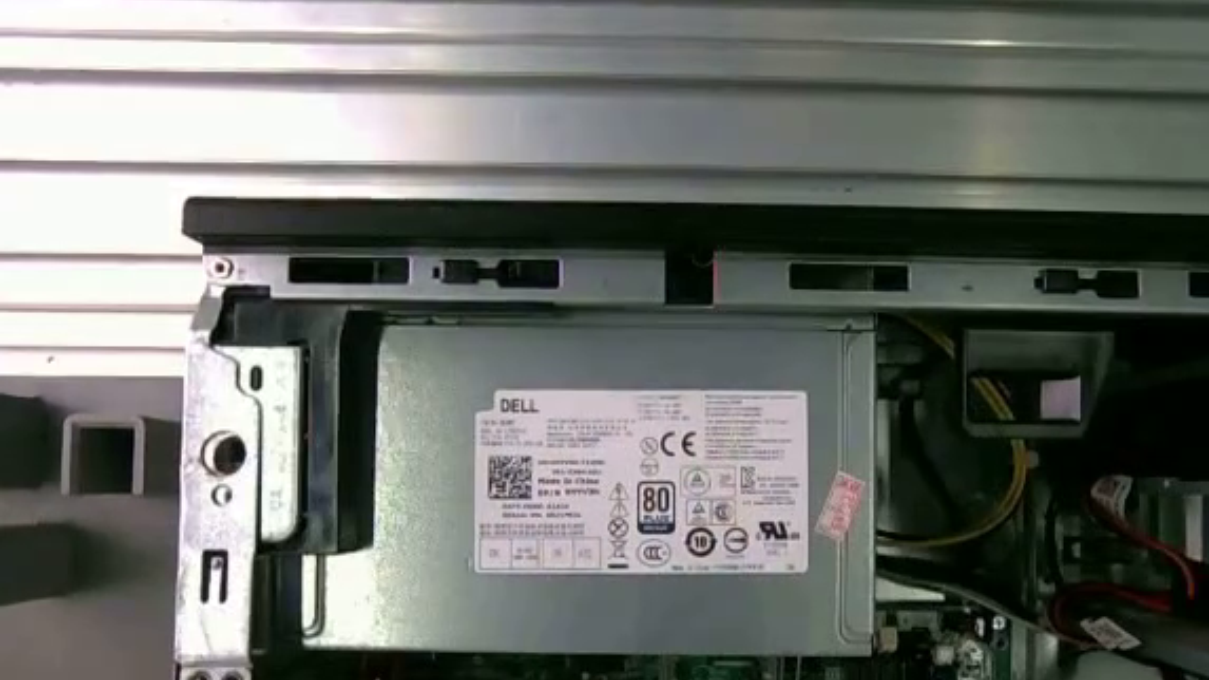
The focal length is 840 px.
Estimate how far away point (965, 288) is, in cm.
18.8
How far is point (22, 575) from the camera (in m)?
0.32
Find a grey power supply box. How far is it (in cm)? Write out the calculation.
Location: (602, 480)
Edge pixels: (590, 315), (590, 651)
Size in pixels = 651 − 315 = 336 px
Real size ≈ 7.8 cm
Distance = focal length × real size / size in pixels = 840 × 7.8 / 336 = 19.5 cm
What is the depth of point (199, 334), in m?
0.18
